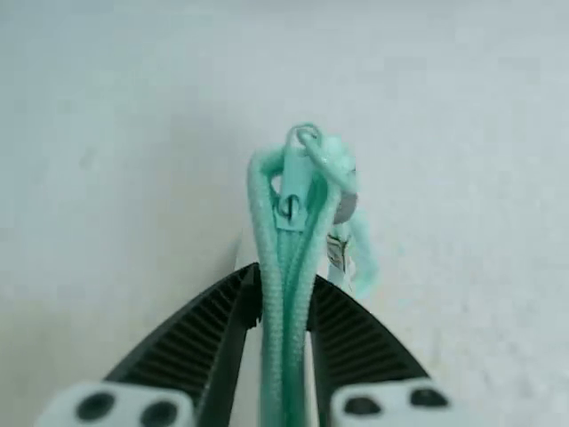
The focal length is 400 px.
Compare the depth of point [317, 302] and point [395, 188]. Which is farther? Format: JSON
Answer:
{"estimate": "point [395, 188]"}
Compare the depth of point [273, 105] and point [481, 186]. Which is farther? Format: JSON
Answer:
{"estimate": "point [273, 105]"}
Compare the depth of point [69, 186] and point [556, 275]. Which is farther? Format: JSON
Answer:
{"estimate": "point [69, 186]"}
does the camera sit more than 0.45 meters from point [452, 146]
Format: JSON
Answer:
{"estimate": false}
Report the point-to-point distance between point [395, 188] and point [273, 105]. Report lengths in meters. Format: JSON
Answer:
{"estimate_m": 0.120}
what is distance between point [481, 186] and point [317, 302]
Report lengths in meters. Format: JSON
Answer:
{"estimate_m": 0.213}
Q: distance between point [69, 186] and point [556, 275]? Report lengths in meters. Format: JSON
Answer:
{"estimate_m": 0.392}
